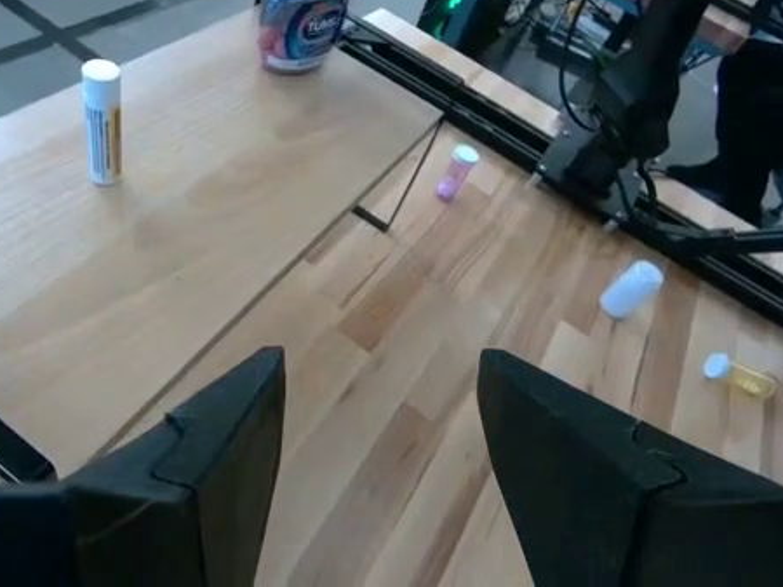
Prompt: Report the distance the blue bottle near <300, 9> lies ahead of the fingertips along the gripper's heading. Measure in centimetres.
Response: Approx. 36.9 cm.

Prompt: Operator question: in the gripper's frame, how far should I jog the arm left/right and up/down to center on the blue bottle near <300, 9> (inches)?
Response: Left 1.7 in / up 4.0 in.

